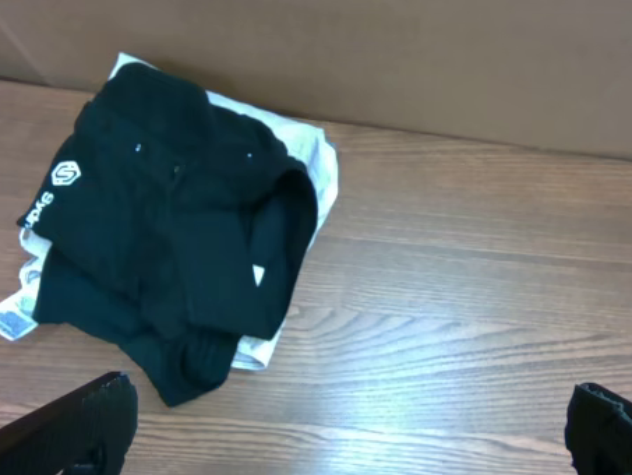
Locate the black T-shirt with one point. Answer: column 172, row 238
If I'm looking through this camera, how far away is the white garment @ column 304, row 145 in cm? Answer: The distance between the lens and the white garment @ column 304, row 145 is 47.6 cm.
